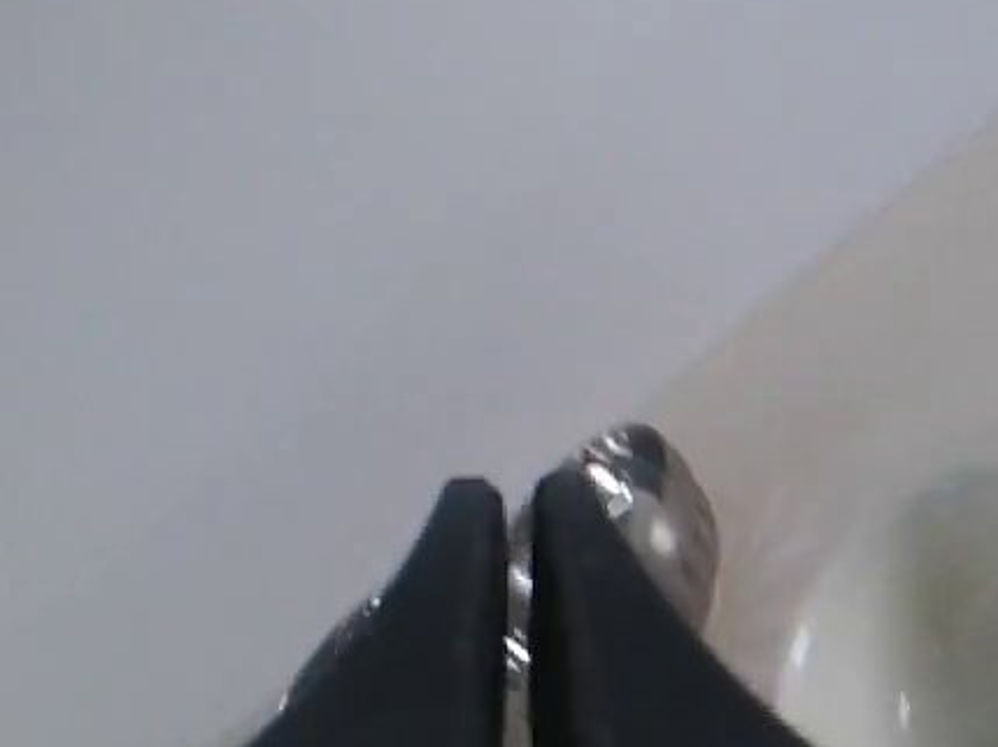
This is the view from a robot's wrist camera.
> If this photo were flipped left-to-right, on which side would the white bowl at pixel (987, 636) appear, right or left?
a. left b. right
a.
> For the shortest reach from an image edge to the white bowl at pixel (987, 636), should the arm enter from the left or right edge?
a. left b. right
b.
